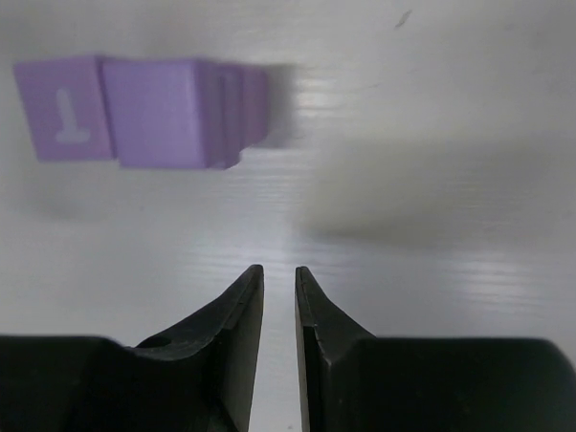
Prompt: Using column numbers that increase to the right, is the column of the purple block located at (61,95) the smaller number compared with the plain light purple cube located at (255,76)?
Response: yes

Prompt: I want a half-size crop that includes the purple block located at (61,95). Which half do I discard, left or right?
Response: right

